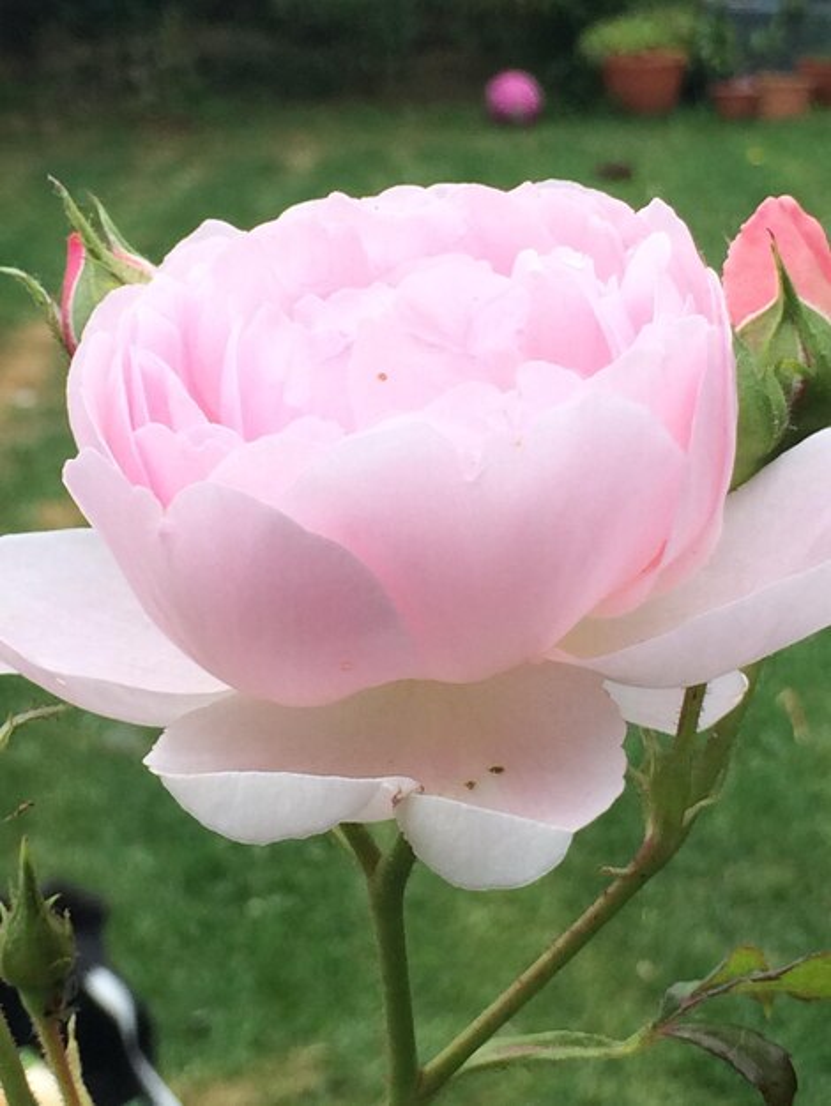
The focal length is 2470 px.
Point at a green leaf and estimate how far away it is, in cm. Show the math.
Pixel: (556, 1048)
Endpoints: (465, 1064), (653, 1039)
Size in the image = √((653 - 465)² + (1064 - 1039)²) = 190 px
True size ≈ 2.4 cm
Depth = focal length × true size / size in the image = 2470 × 2.4 / 190 = 31.2 cm
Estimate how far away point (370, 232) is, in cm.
26.4
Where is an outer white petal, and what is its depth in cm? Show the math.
Pixel: (405, 760)
Endpoints: (151, 767), (621, 767)
Size in the image = 621 - 151 = 470 px
True size ≈ 4.8 cm
Depth = focal length × true size / size in the image = 2470 × 4.8 / 470 = 25.2 cm
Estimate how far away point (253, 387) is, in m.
0.247
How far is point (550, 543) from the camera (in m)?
0.239
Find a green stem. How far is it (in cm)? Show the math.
Pixel: (586, 923)
Endpoints: (426, 1099), (702, 686)
Size in the image = √((702 - 426)² + (1099 - 686)²) = 497 px
True size ≈ 6.0 cm
Depth = focal length × true size / size in the image = 2470 × 6.0 / 497 = 29.8 cm
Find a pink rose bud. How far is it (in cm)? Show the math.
Pixel: (94, 269)
Endpoints: (73, 352), (103, 207)
Size in the image = √((103 - 73)² + (352 - 207)²) = 148 px
True size ≈ 1.7 cm
Depth = focal length × true size / size in the image = 2470 × 1.7 / 148 = 28.4 cm
